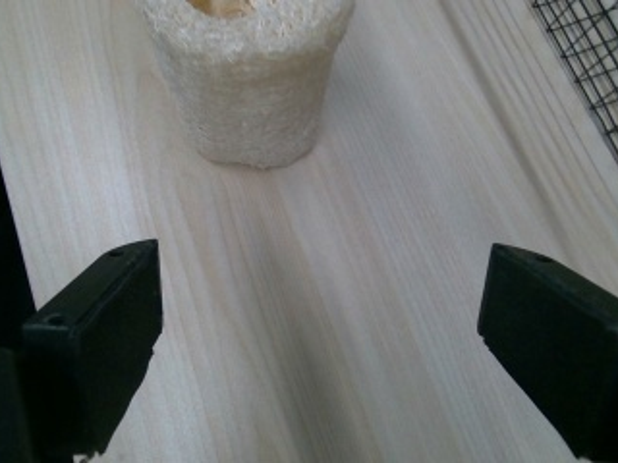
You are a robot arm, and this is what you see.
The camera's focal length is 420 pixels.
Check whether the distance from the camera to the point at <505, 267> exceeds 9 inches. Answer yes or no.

no

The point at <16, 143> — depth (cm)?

Depth: 17.1 centimetres.

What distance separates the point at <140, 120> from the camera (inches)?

I'd estimate 6.9 inches.

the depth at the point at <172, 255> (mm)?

Estimated at 166 millimetres.

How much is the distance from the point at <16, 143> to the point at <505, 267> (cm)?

Just about 19.0 centimetres.

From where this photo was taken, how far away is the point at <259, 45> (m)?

Depth: 0.102 metres.

